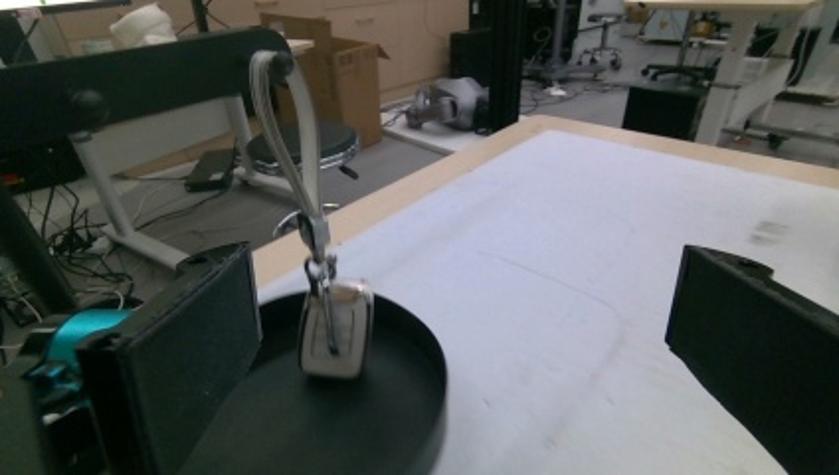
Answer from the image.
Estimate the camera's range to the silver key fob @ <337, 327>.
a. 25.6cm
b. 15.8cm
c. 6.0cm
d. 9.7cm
a
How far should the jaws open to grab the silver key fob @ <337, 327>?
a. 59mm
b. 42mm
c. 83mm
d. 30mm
b
